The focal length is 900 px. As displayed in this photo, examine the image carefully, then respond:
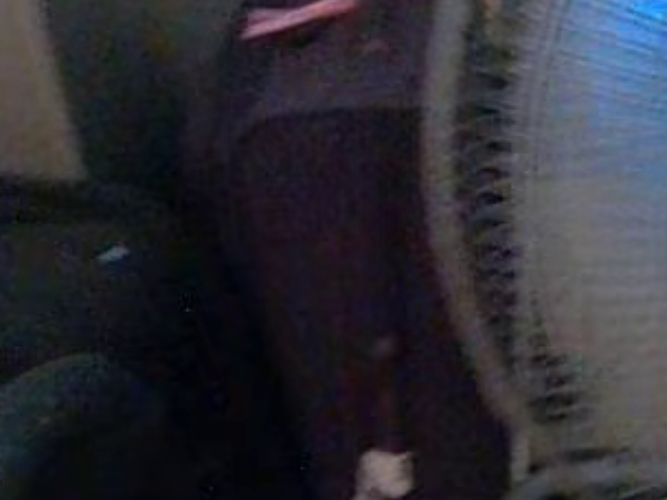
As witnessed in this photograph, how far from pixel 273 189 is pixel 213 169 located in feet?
0.162

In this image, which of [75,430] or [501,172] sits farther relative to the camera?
[501,172]

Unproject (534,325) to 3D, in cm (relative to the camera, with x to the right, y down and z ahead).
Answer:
(8.7, 3.3, 38.4)

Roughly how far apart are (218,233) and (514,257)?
0.339 m

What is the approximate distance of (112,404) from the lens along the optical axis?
0.307ft

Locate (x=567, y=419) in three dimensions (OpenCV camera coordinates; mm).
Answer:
(106, 77, 400)

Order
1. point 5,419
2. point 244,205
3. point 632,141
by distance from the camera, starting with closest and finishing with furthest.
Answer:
point 5,419 < point 632,141 < point 244,205

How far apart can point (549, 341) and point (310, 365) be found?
344mm

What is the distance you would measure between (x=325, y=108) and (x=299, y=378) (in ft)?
0.715

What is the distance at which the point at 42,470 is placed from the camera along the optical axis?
0.248 ft

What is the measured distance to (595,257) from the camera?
14.09 inches

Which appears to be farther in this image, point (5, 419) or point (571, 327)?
point (571, 327)

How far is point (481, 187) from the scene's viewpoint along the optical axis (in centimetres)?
37.0

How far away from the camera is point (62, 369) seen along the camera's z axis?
0.307 feet

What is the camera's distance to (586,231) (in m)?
0.355

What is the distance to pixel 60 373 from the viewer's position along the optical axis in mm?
93

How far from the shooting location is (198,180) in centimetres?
67.4

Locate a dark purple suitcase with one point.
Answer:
[336, 259]
